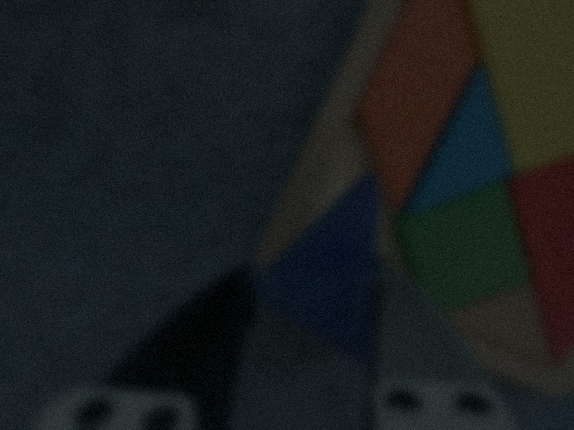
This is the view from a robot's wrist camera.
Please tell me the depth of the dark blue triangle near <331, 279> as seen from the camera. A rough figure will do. 115mm
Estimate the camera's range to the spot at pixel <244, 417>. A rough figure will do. 155mm
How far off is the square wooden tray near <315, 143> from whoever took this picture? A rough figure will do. 125mm
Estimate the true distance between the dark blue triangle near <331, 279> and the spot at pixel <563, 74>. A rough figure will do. 90mm
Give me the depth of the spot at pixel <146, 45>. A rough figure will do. 127mm
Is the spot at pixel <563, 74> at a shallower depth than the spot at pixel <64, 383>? yes
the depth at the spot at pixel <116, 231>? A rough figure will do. 140mm
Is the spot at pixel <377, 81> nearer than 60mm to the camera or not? no
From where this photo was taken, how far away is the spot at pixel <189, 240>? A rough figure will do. 140mm
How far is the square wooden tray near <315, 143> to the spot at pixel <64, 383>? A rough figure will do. 130mm
